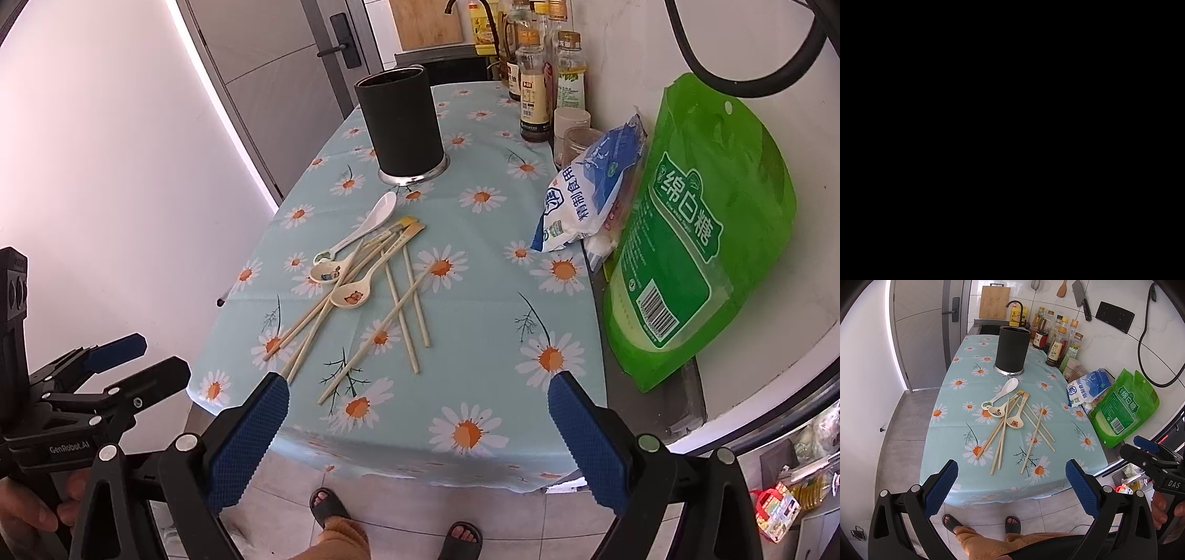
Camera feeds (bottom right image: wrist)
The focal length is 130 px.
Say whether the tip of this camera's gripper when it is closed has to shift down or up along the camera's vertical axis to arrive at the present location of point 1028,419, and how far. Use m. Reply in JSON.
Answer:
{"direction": "up", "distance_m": 0.047}

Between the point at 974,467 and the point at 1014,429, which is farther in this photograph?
the point at 1014,429

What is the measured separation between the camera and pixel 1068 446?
317mm

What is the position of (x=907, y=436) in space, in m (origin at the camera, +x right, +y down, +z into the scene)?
(-1.145, 0.137, 1.116)

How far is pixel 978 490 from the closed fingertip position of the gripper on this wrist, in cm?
14.5

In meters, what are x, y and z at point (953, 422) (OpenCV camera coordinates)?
(-0.145, -0.005, 0.302)

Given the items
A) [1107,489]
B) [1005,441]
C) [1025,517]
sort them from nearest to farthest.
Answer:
[1107,489]
[1005,441]
[1025,517]

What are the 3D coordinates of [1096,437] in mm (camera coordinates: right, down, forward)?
(255, 41, 350)

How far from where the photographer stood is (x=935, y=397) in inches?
58.55

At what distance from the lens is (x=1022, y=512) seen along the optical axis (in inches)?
36.40

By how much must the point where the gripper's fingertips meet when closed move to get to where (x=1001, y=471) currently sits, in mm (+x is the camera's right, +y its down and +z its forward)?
(-25, 59, 123)

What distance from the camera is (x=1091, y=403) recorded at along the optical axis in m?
0.390

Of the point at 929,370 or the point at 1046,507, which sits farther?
the point at 929,370

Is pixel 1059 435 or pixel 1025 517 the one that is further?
pixel 1025 517

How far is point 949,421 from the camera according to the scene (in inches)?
11.84

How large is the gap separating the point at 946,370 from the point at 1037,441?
1.547 meters

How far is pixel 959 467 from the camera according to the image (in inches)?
9.48

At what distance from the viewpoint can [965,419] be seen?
0.314 meters

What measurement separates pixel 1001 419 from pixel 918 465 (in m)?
1.152

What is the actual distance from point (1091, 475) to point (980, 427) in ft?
0.867

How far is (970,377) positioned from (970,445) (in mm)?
254

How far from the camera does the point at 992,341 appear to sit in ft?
2.159

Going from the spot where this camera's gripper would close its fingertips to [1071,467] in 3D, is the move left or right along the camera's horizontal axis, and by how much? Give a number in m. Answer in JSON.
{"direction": "right", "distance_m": 0.049}

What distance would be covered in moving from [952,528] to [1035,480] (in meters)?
0.940

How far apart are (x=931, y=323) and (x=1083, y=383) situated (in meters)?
1.465

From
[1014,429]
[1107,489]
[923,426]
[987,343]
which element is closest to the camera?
[1107,489]

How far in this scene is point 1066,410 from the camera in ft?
1.306
